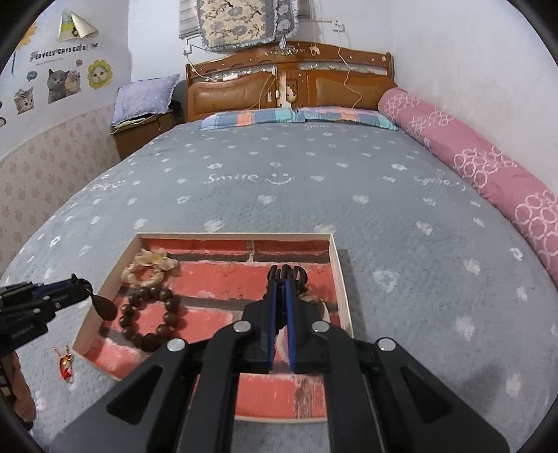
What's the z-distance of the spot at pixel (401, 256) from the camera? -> around 29.5 cm
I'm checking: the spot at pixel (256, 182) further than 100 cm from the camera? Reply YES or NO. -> NO
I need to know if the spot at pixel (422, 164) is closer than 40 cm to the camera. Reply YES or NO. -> NO
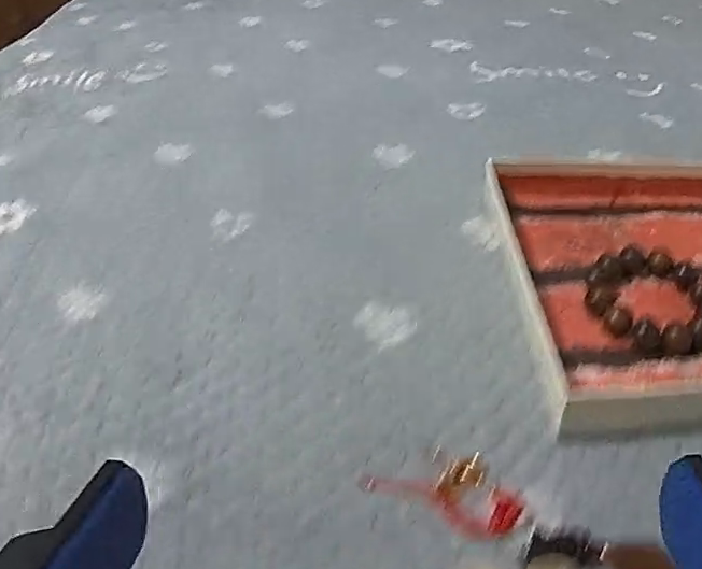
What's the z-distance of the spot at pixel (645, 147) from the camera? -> around 58.0 cm
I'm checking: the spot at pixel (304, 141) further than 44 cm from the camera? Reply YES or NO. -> YES
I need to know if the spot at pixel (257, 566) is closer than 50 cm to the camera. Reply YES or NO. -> YES
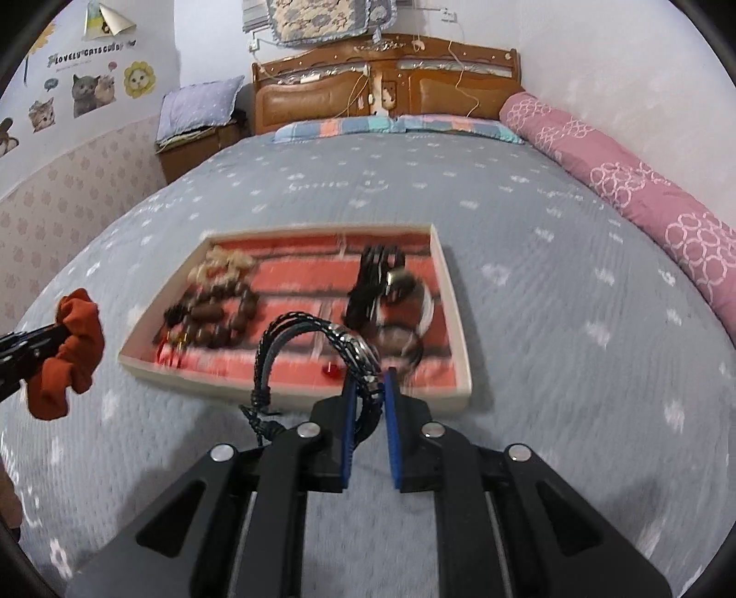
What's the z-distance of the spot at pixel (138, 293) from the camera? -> around 33.7 cm
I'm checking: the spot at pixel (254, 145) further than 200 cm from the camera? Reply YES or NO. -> NO
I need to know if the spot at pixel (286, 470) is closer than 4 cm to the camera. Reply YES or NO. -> NO
